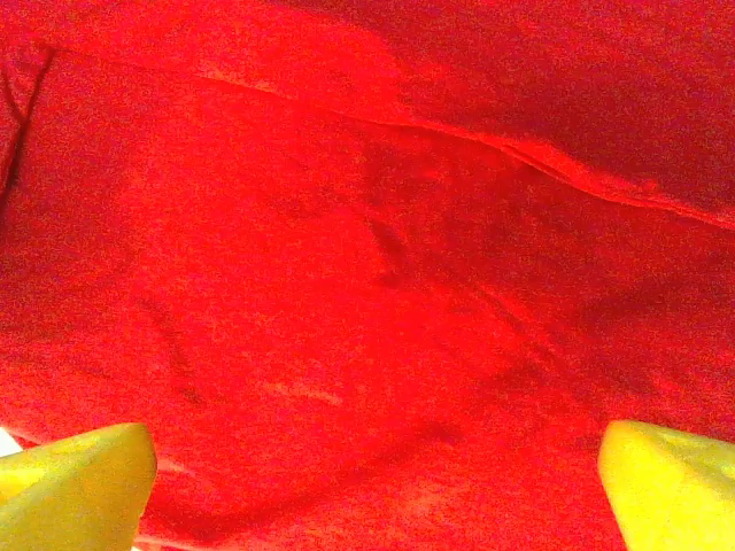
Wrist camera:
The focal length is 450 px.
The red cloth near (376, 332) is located 10 centimeters from the end effector's fingertips.
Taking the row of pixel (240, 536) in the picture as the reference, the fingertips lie above it.
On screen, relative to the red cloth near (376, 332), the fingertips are lower.
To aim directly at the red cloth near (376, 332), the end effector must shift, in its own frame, down.
